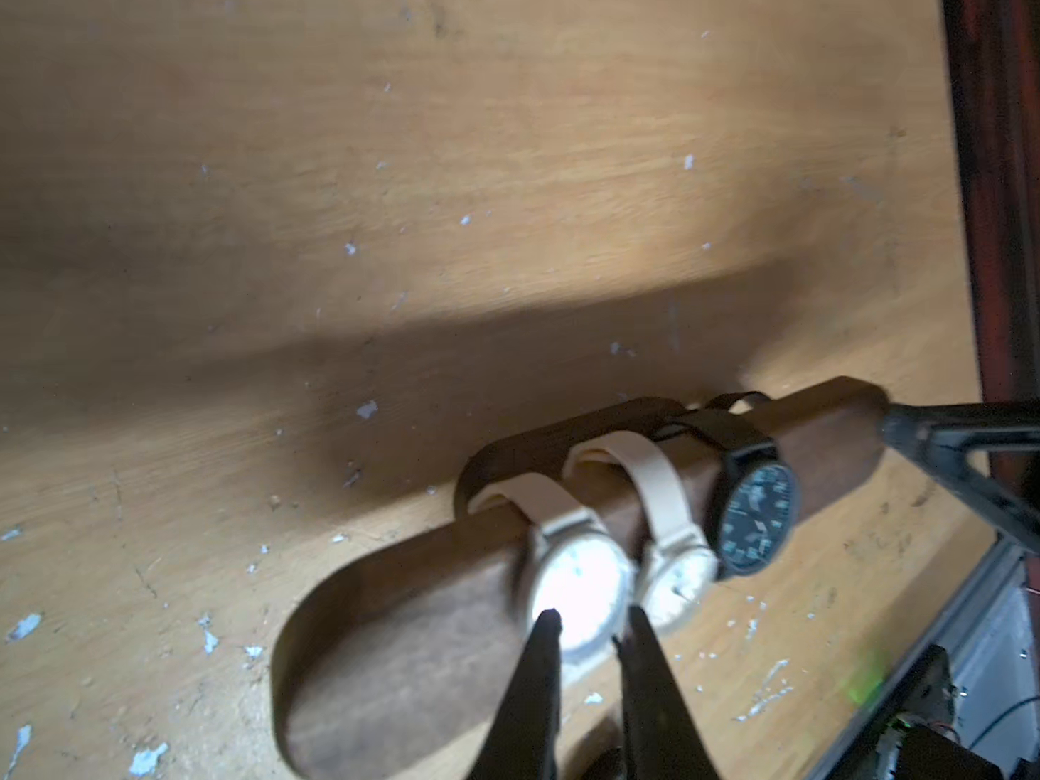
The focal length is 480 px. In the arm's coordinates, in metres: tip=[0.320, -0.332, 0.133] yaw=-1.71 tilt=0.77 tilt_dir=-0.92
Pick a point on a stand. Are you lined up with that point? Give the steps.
Stand: at (400, 636)
Going straight down, the gripper lands at: (529, 589)
Gap right in the image ≈ -0.028 m
Gap up in the image ≈ -0.005 m
Image right, in the arm's axes = (cos(yaw), sin(yaw)) = (cos(-1.71), sin(-1.71)) = (-0.139, -0.990)
Image up, in the arm's axes = (-sin(yaw), cos(yaw)) = (0.990, -0.139)
Move = gap right * image right + gap up * image up = -0.028 * (-0.139, -0.990) + (-0.005) * (0.990, -0.139) = (-0.001, 0.028) m
New position = tip + move = (0.320, -0.332) + (-0.001, 0.028) = (0.319, -0.304) m
Distance to move = sqrt((-0.001)^2 + 0.028^2) = 0.028 m
Lined up (within 0.02 m)? 0.028 >= 0.02, so no
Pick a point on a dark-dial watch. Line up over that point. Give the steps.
Dark-dial watch: at (759, 518)
Going straight down, the gripper lands at: (529, 589)
Gap right in the image ≈ 0.087 m
Gap up in the image ≈ 0.003 m
Image right, in the arm's axes = (cos(yaw), sin(yaw)) = (cos(-1.71), sin(-1.71)) = (-0.139, -0.990)
Image up, in the arm's axes = (-sin(yaw), cos(yaw)) = (0.990, -0.139)
Move = gap right * image right + gap up * image up = 0.087 * (-0.139, -0.990) + 0.003 * (0.990, -0.139) = (-0.009, -0.087) m
New position = tip + move = (0.320, -0.332) + (-0.009, -0.087) = (0.311, -0.419) m
Distance to move = sqrt((-0.009)^2 + (-0.087)^2) = 0.087 m
Lined up before moving (within 0.02 m)? 0.087 >= 0.02, so no
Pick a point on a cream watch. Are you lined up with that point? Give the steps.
Cream watch: at (578, 589)
Going straight down, the gripper lands at: (529, 589)
Gap right in the image ≈ 0.012 m
Gap up in the image ≈ -0.002 m
Image right, in the arm's axes = (cos(yaw), sin(yaw)) = (cos(-1.71), sin(-1.71)) = (-0.139, -0.990)
Image up, in the arm's axes = (-sin(yaw), cos(yaw)) = (0.990, -0.139)
Move = gap right * image right + gap up * image up = 0.012 * (-0.139, -0.990) + (-0.002) * (0.990, -0.139) = (-0.004, -0.012) m
New position = tip + move = (0.320, -0.332) + (-0.004, -0.012) = (0.316, -0.344) m
Distance to move = sqrt((-0.004)^2 + (-0.012)^2) = 0.013 m
Lined up (within 0.02 m)? 0.013 < 0.02, so yes
